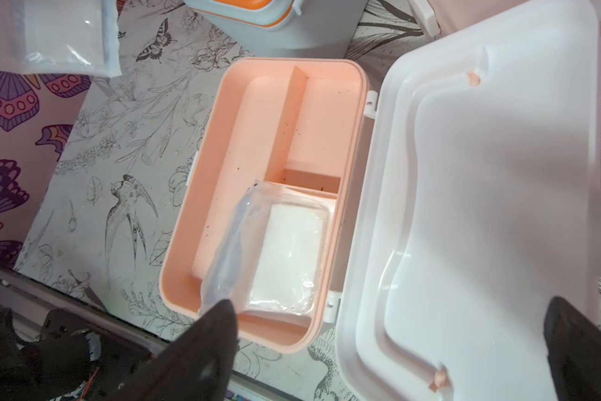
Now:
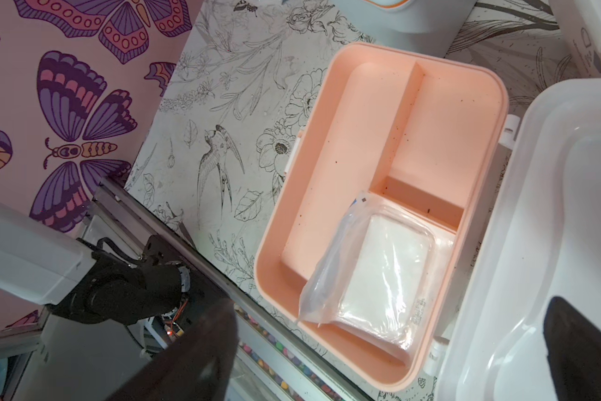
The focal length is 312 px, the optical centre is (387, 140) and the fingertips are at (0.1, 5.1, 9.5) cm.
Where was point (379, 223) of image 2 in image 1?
[279, 210]
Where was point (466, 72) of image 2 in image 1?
[335, 66]
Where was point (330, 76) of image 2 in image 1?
[222, 92]
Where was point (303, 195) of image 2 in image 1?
[208, 207]
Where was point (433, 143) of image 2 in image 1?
[320, 132]
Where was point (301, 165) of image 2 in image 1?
[202, 177]
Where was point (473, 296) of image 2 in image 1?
[358, 242]
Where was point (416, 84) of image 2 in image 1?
[301, 86]
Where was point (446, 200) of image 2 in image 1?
[336, 176]
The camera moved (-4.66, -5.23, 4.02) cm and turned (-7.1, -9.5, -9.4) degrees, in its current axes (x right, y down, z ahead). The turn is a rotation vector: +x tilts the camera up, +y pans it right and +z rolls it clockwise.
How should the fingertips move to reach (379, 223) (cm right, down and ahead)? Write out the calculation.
In image 1: (279, 210)
Lens distortion: small
Without the rotation = (279, 210) rotated by (7.1, 9.5, 9.4) degrees = (329, 155)
Parallax in y = 155 - 223 = -68 px
Pixels from centre = 155 - 140 = 15 px
Depth = (focal length * move down - pixels from centre * move ahead) / parallax = (312 * (-5.23) - 15 * 4.02) / (-68) = (-1631.76 - 60.3) / (-68) = -1692.06 / (-68) = 24.9 cm
Right of the camera ≈ -0.7 cm
Down from the camera ≈ 6.1 cm
From the fingertips = (right, down, depth) - fingertips = (-0.7, 6.1, 24.9) - (0.1, 5.1, 9.5) = (-0.8, 1.0, 15.4) cm
Would closing now pinch that exact spot? no
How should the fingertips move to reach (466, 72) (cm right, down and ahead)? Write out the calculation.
In image 1: (335, 66)
Lens distortion: small
Without the rotation = (335, 66) rotated by (7.1, 9.5, 9.4) degrees = (402, 21)
Parallax in x = 402 - 466 = -64 px
Pixels from centre = 402 - 387 = 15 px
Depth = (focal length * move right - pixels from centre * move ahead) / parallax = (312 * (-4.66) - 15 * 4.02) / (-64) = (-1453.92 - 60.3) / (-64) = -1514.22 / (-64) = 23.7 cm
Right of the camera ≈ 6.0 cm
Down from the camera ≈ -4.8 cm
From the fingertips = (right, down, depth) - fingertips = (6.0, -4.8, 23.7) - (0.1, 5.1, 9.5) = (5.9, -9.9, 14.2) cm
Would closing now pinch that exact spot? no
